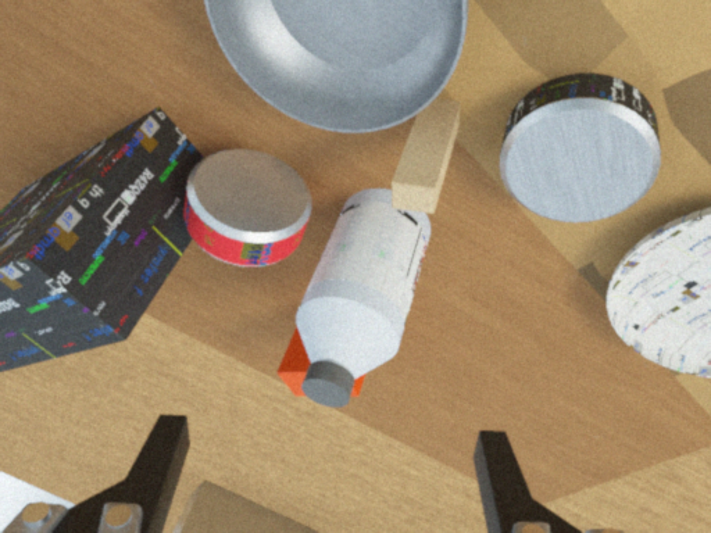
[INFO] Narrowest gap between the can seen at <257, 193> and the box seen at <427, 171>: 9.0 cm
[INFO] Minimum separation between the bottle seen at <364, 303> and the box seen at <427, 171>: 6.3 cm
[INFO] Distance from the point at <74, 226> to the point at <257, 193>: 11.5 cm
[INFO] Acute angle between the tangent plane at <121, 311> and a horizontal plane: 90 degrees
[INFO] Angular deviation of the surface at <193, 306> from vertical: 90 degrees
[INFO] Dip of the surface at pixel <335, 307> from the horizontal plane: 54 degrees
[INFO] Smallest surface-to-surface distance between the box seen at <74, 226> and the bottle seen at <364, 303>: 9.3 cm
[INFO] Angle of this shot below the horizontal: 41 degrees
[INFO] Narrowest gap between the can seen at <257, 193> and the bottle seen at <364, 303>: 1.9 cm
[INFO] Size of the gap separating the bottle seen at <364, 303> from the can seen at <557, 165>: 7.7 cm
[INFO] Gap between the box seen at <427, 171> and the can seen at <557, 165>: 2.8 cm
